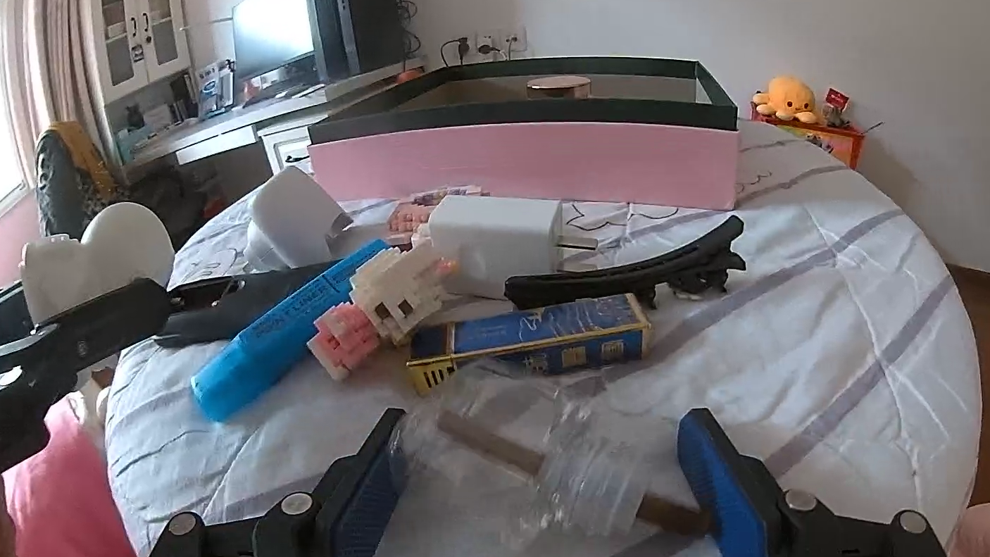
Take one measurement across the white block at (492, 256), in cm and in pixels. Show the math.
True span: about 3.9 cm
Edges: (490, 297), (496, 197)
Apparent span = sqrt((496 - 490)^2 + (297 - 197)^2) = 100 px
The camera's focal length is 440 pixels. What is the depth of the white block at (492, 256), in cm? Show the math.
Distance = focal length * true span / apparent span = 440 * 3.9 / 100 = 17.2 cm
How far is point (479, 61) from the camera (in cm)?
127.1
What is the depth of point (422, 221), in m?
0.19
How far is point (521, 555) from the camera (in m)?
0.09
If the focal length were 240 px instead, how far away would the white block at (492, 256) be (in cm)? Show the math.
Distance = focal length * true span / apparent span = 240 * 3.9 / 100 = 9.4 cm
